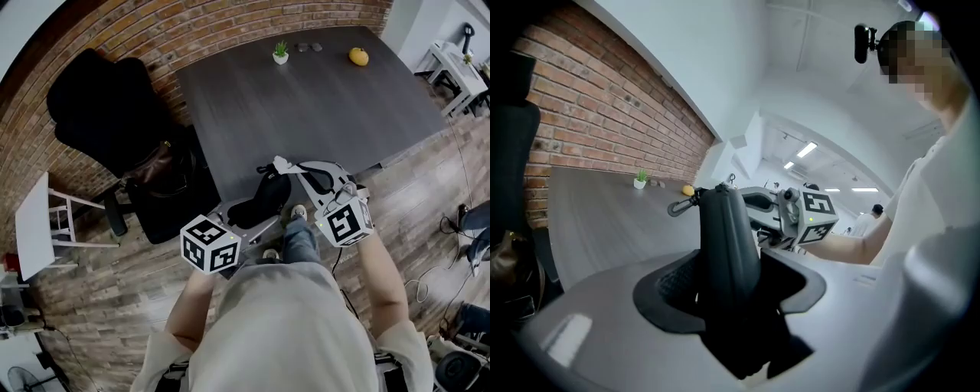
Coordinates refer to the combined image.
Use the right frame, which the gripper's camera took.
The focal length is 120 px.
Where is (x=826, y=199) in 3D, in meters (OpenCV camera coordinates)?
(0.173, 0.011, 0.177)

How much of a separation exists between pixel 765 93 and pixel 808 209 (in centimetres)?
202.8

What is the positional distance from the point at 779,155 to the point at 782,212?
5.999 m

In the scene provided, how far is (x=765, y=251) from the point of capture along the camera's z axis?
97mm

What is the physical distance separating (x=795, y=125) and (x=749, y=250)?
190.8 cm

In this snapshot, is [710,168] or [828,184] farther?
[828,184]

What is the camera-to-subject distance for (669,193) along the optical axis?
2.448 ft

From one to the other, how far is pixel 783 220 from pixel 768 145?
5495 mm

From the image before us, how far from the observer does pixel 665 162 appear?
3.057ft

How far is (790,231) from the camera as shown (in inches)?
6.78

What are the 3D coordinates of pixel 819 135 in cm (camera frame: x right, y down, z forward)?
(122.5, -82.6, 130.6)

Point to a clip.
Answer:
[681, 206]

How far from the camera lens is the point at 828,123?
1216mm

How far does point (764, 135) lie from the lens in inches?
162.78

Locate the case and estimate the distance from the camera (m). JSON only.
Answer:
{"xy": [727, 229], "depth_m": 0.100}

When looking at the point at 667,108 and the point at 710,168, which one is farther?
the point at 710,168

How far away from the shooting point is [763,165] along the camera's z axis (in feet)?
18.958

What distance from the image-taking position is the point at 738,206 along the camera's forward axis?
112mm

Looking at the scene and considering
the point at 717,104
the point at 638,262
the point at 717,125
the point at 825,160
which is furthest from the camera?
the point at 825,160
